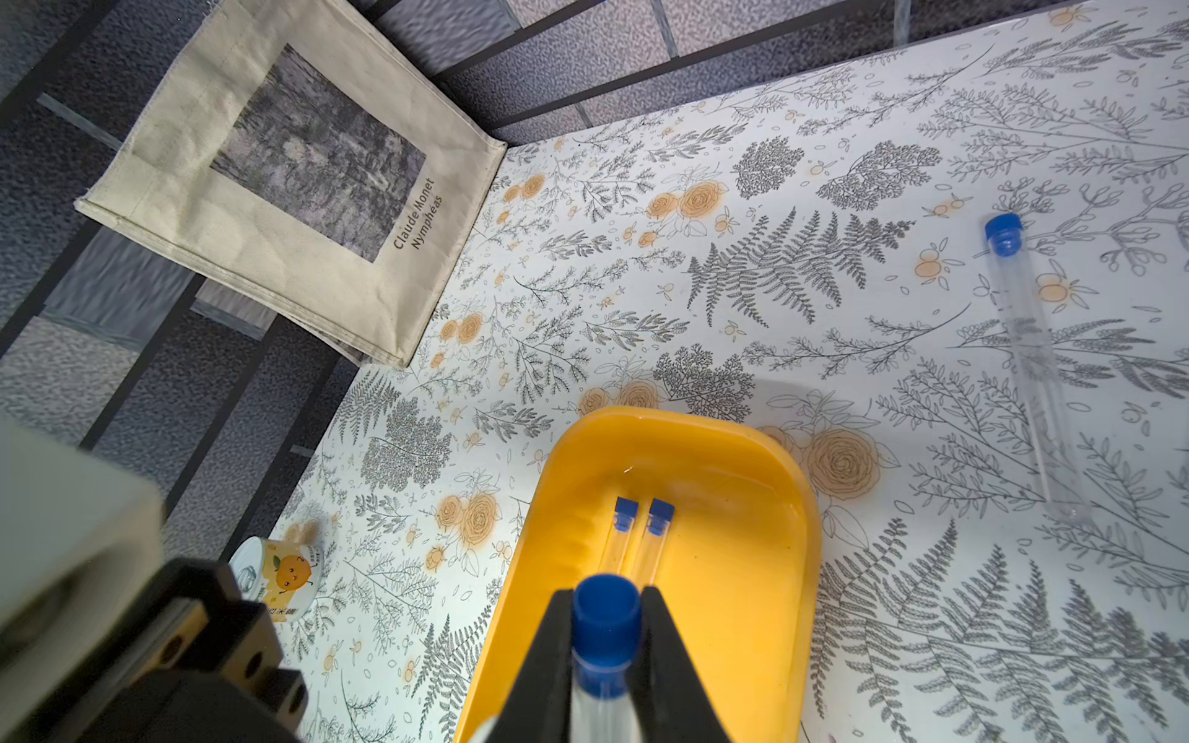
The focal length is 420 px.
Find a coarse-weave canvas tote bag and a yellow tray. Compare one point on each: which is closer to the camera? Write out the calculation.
Coarse-weave canvas tote bag: pixel (303, 171), depth ≈ 46.8 cm
Yellow tray: pixel (740, 561), depth ≈ 24.8 cm
Depths: 24.8 < 46.8
Answer: yellow tray
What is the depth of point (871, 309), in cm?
27.2
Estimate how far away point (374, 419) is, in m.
0.523
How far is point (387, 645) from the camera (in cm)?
36.6
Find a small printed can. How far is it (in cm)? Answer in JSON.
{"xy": [278, 568], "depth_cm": 42.0}
